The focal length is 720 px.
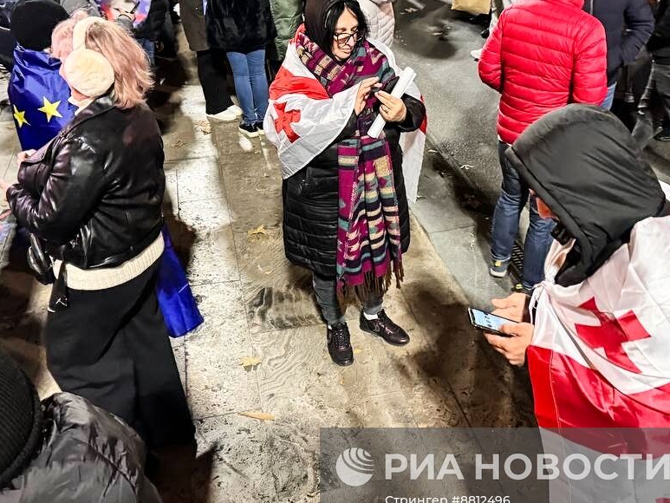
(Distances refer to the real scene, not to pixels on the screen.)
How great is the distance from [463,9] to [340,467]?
6384 millimetres

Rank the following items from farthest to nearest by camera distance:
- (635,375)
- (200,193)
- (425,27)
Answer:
(425,27), (200,193), (635,375)

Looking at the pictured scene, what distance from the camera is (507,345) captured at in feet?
7.74

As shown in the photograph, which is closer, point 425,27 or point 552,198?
point 552,198

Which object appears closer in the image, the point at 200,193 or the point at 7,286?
the point at 7,286

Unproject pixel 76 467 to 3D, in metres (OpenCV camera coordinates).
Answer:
(-0.52, 0.43, 1.50)

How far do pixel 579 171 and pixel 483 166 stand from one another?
4.18 metres

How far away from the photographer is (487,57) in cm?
416

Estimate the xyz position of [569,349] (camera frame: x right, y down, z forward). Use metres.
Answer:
(0.69, 0.29, 2.11)

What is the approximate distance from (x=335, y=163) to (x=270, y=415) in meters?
1.37

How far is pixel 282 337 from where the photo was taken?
4.39 meters

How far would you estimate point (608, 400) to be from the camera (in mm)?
2011

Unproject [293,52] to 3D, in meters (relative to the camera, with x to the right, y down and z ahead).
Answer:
(-0.20, -0.98, 3.51)

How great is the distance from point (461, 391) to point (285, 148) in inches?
62.9

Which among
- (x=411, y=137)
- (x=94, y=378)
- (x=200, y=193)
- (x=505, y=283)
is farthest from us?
(x=200, y=193)

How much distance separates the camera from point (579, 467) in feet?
7.14

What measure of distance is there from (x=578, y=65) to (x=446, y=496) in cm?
233

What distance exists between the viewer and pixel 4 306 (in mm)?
4847

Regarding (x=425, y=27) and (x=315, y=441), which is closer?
(x=315, y=441)

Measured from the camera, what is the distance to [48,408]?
5.42 ft

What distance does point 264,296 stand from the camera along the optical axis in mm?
4763

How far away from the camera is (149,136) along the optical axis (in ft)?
9.54

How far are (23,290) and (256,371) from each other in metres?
1.90
